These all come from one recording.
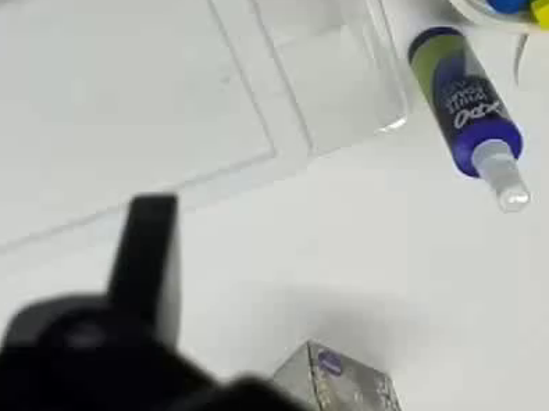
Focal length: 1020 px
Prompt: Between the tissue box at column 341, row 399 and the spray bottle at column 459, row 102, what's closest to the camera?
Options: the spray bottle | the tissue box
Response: the spray bottle

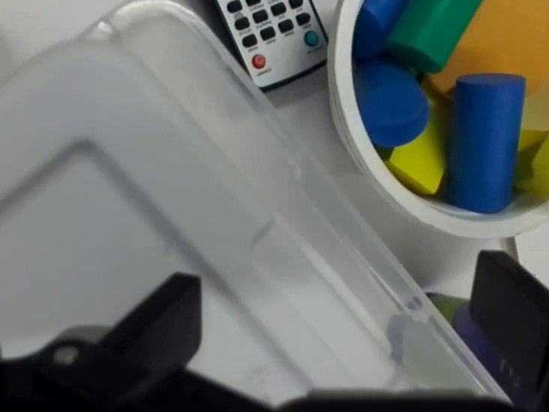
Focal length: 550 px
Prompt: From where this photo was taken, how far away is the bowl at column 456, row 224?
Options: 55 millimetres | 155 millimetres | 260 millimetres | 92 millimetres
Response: 260 millimetres

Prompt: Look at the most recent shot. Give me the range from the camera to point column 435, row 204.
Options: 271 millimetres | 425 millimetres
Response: 271 millimetres

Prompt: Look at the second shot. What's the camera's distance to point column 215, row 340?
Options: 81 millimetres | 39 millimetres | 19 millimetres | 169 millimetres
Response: 169 millimetres

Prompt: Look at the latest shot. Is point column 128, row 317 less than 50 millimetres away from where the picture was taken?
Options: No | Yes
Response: No

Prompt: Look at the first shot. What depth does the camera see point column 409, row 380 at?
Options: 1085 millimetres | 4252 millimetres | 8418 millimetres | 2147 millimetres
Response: 1085 millimetres

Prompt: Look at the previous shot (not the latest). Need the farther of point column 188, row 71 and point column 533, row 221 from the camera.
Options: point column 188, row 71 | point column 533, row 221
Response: point column 533, row 221

